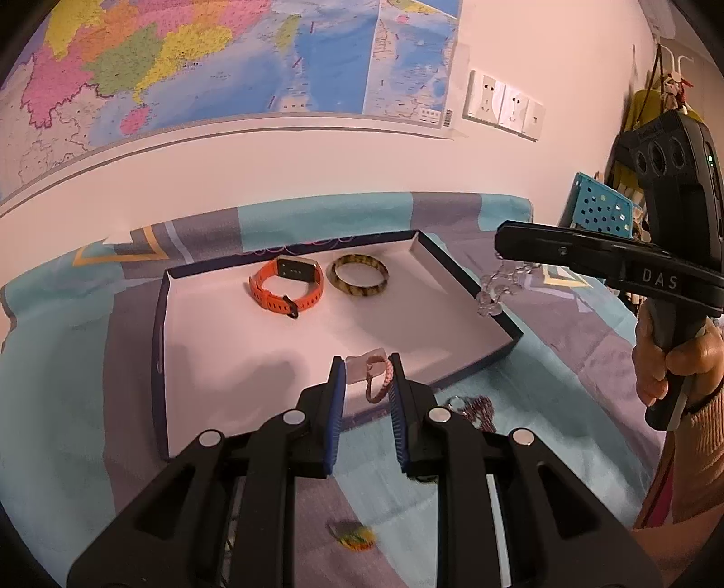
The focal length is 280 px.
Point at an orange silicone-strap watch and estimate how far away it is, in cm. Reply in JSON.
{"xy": [292, 268], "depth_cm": 27.4}
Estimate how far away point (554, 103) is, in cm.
41.4
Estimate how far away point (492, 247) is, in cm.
40.4
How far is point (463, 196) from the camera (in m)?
0.463
